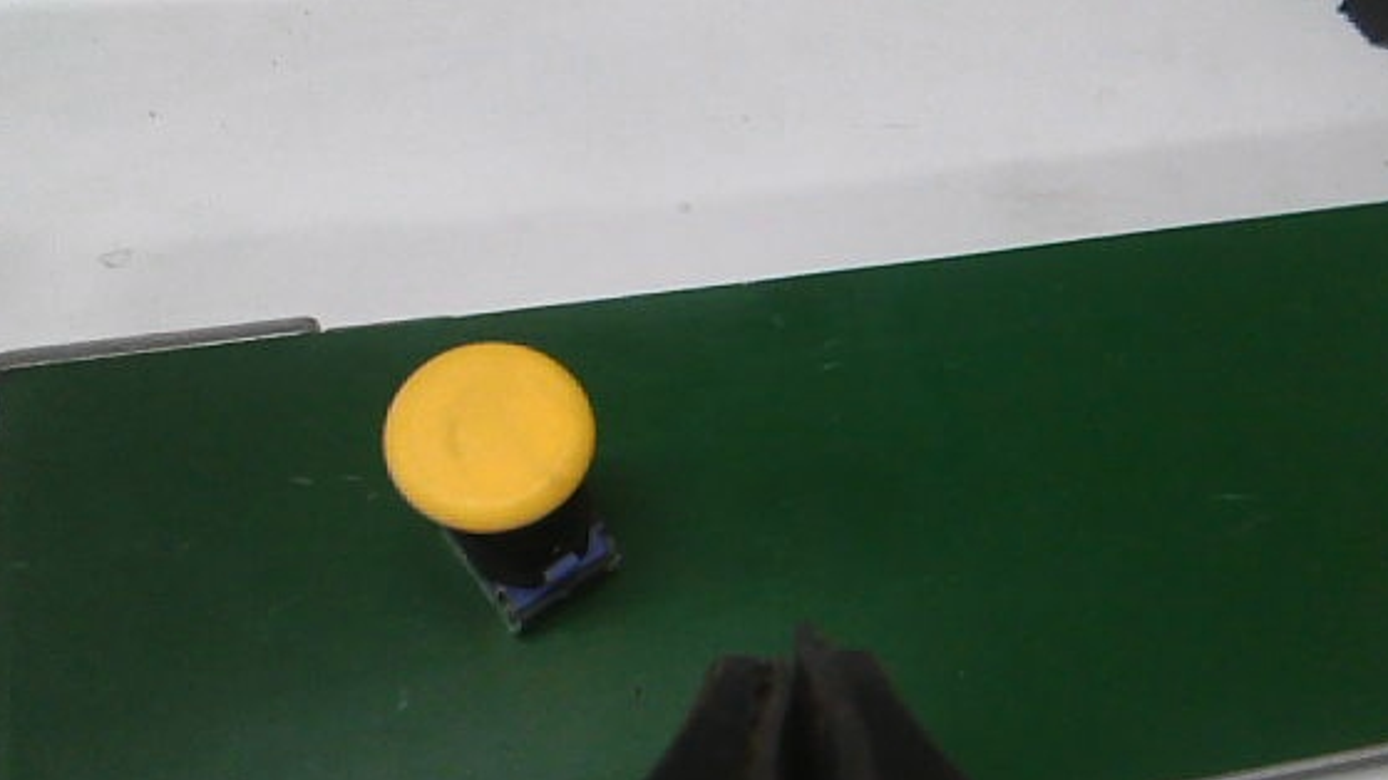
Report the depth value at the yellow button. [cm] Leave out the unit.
21.8
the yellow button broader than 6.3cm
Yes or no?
no
